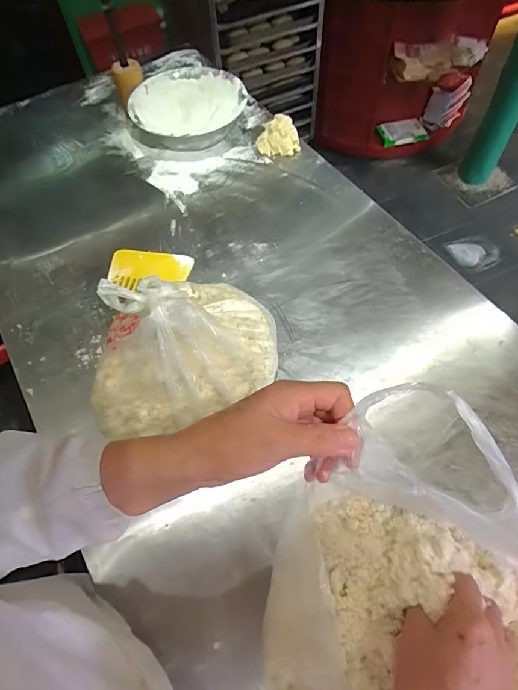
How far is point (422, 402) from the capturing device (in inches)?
26.21

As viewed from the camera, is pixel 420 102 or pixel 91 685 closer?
pixel 91 685

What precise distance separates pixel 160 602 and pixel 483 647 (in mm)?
409

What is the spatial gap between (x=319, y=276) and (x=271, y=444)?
582mm

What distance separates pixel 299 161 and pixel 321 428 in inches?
34.18

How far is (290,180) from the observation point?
36.57 inches

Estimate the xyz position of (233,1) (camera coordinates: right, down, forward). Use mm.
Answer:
(-100, -1340, 1627)

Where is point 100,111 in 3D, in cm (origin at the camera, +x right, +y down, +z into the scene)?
(-46.0, -68.1, 121.5)

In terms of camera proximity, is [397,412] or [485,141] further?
[485,141]

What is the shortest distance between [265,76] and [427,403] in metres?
1.807

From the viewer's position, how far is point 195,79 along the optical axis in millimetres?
1068

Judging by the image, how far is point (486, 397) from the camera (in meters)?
0.679

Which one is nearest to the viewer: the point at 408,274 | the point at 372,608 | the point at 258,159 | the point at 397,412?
the point at 372,608

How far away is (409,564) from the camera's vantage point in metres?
0.363

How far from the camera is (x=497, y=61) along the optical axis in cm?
213.4

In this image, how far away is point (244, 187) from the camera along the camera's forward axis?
3.202ft

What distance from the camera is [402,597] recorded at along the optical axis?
35.3 cm

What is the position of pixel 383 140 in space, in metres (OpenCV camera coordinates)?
(0.612, -1.002, 2.045)

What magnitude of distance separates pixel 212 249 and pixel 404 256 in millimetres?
390

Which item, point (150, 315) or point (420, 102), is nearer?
point (150, 315)

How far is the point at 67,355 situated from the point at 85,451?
0.495 m

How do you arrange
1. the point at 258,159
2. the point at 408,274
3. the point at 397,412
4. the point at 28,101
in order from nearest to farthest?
the point at 397,412
the point at 408,274
the point at 258,159
the point at 28,101

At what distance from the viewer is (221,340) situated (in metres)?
0.640
